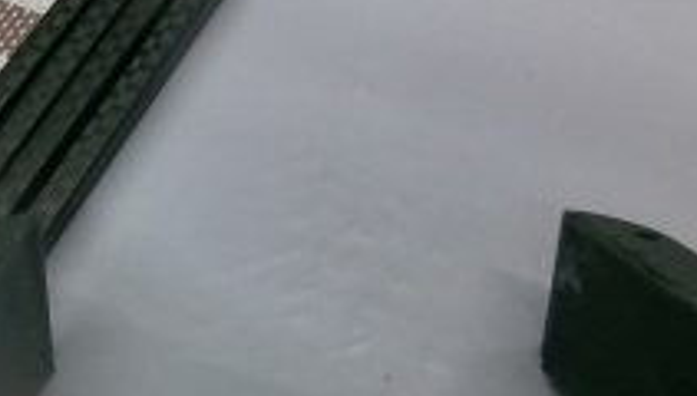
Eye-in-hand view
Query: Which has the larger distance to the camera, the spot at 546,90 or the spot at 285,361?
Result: The spot at 546,90.
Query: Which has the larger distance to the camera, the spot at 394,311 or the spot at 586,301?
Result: The spot at 394,311.
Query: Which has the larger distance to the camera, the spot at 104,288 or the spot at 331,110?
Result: The spot at 331,110.
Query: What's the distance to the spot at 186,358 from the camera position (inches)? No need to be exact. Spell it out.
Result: Four inches.
